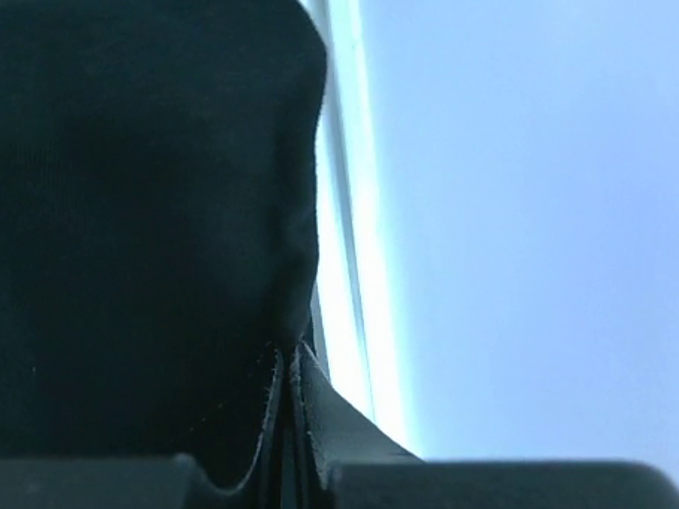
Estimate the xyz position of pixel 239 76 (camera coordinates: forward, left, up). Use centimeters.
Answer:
(15.5, 2.7, 4.7)

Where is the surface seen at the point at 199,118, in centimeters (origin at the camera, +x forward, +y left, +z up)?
(15.0, 3.7, 3.6)

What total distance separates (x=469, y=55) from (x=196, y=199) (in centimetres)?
10.1

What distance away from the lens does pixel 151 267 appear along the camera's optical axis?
149mm

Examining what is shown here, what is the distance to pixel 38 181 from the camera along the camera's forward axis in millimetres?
136

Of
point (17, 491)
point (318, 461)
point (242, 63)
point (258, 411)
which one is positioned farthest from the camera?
point (242, 63)

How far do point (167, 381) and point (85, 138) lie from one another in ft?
0.22

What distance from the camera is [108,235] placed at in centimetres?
14.4

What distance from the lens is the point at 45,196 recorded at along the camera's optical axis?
5.39 inches

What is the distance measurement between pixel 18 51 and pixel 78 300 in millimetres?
61

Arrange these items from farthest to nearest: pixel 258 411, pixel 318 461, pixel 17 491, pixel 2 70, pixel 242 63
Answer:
pixel 242 63 → pixel 2 70 → pixel 258 411 → pixel 318 461 → pixel 17 491

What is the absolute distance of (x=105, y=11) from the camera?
0.14 metres

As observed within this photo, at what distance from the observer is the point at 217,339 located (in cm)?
15.7

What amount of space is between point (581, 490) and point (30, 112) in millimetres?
141

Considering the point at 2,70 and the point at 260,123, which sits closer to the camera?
the point at 2,70

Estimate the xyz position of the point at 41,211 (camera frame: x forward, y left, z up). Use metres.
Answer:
(0.137, 0.074, 0.011)

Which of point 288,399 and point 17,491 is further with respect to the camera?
point 288,399

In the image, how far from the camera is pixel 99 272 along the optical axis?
0.14 metres

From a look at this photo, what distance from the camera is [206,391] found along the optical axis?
15.7 cm

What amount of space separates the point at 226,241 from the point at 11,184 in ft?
0.18

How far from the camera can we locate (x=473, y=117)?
0.20 meters

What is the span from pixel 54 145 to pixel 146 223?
0.095 ft
